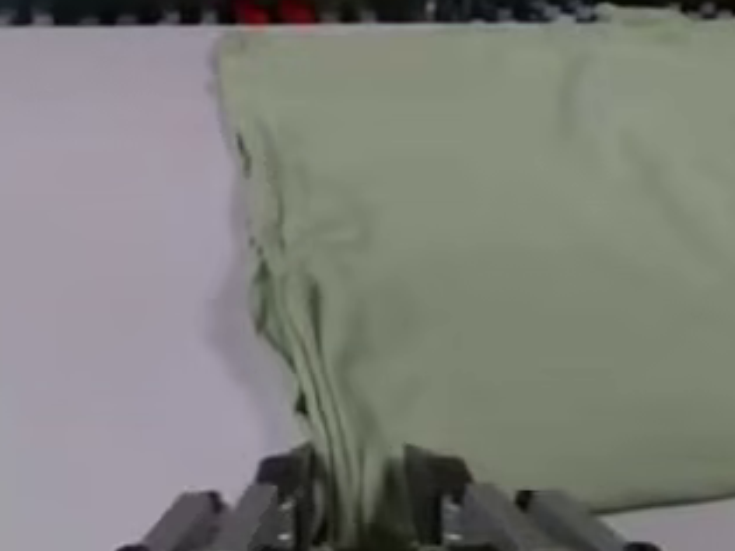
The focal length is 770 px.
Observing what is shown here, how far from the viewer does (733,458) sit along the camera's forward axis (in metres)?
0.254

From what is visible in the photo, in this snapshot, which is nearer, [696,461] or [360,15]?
[696,461]

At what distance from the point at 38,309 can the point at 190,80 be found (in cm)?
26.0

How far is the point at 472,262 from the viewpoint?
0.334 m

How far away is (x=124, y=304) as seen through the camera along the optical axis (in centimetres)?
31.2

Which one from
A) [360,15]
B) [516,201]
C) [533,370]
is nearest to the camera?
[533,370]

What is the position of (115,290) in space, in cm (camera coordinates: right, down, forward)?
(-10.7, 0.6, 32.0)

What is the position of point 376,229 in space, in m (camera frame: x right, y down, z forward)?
(0.003, -0.020, 0.350)

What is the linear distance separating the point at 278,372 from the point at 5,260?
145 mm

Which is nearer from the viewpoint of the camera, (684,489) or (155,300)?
(684,489)

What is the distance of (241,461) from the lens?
24.6 centimetres

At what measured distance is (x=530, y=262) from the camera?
0.337 meters

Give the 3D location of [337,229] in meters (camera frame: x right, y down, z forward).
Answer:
(-0.014, -0.020, 0.348)

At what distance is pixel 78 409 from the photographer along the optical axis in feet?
0.855

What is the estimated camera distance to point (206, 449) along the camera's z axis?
24.9 cm

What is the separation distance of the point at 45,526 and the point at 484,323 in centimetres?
17.2

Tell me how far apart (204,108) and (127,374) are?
25.0cm

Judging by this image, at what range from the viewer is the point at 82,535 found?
0.715 ft

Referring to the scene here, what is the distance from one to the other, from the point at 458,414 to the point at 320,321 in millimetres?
61

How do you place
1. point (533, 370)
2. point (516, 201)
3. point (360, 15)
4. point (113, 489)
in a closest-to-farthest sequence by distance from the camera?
point (113, 489), point (533, 370), point (516, 201), point (360, 15)

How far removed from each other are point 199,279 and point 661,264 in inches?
7.90

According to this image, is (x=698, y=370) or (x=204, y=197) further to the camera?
(x=204, y=197)

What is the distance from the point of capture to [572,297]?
319 mm
